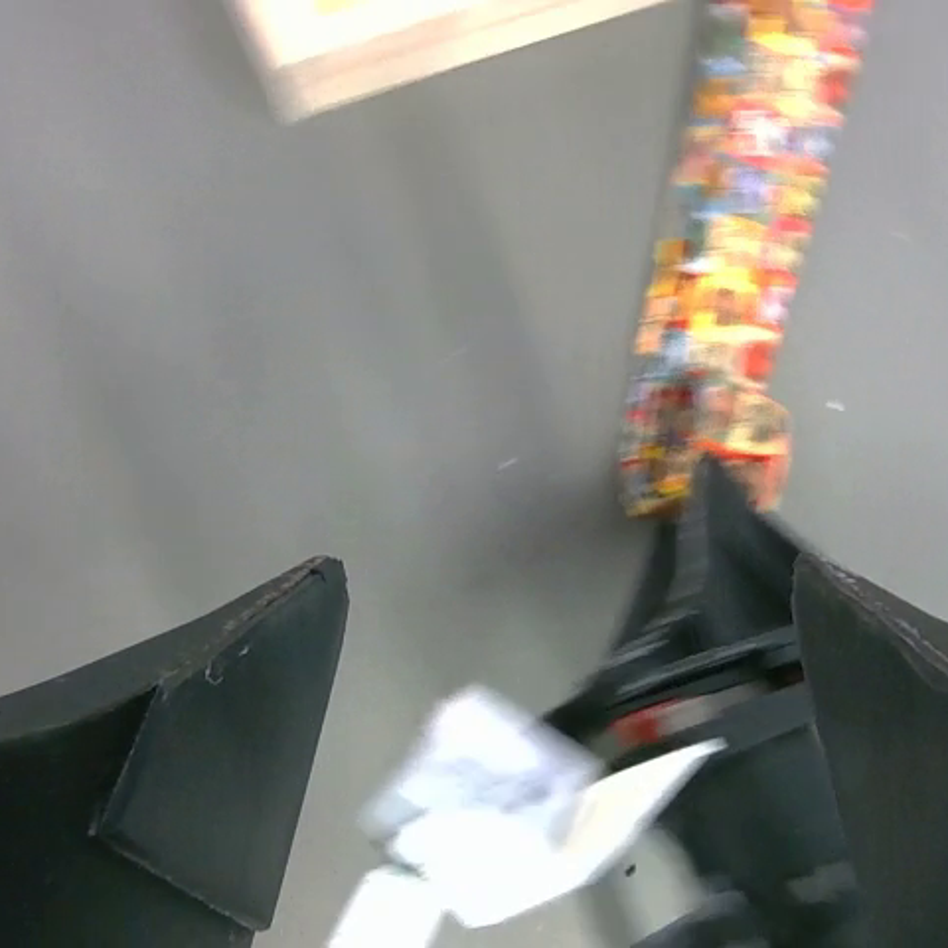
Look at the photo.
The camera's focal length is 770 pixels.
(1) Distance, please: fingertips to the fabric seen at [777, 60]. Answer in inches. Tell me briefly.
Solution: 9.9 inches from the fingertips.
(2) the wooden tray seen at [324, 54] less than 5 inches from the end effector fingertips
Answer yes or no.
Solution: no
